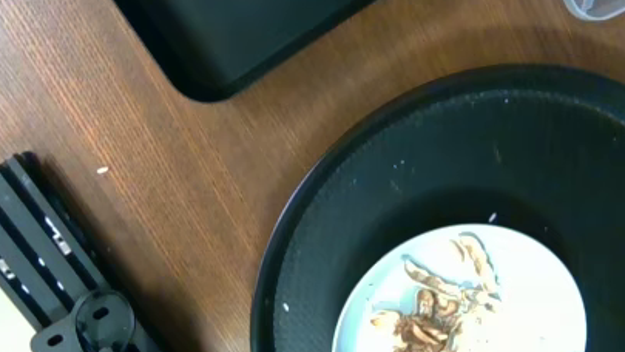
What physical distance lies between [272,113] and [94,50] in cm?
11.8

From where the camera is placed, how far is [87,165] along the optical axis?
330mm

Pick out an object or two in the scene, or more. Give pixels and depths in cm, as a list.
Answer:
- plate (460,346): 36.1 cm

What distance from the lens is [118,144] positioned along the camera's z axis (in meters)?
0.330

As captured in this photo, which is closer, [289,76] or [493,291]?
[289,76]

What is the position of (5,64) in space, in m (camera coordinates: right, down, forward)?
(-0.192, -0.070, 0.317)

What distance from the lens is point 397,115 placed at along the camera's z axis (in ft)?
1.097

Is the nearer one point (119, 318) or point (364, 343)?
point (119, 318)

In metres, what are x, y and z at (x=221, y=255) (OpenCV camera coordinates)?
(-0.063, 0.056, 0.347)

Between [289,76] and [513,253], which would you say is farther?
[513,253]

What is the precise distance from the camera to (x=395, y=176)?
34.6cm

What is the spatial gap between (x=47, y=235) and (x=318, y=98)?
19.5 cm

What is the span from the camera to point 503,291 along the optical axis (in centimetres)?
36.4

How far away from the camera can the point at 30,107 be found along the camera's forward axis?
32.2 centimetres

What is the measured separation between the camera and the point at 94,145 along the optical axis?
32.9 centimetres

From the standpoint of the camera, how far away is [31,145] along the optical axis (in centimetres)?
32.5

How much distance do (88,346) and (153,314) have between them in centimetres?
4.7

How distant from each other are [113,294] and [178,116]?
0.121 meters
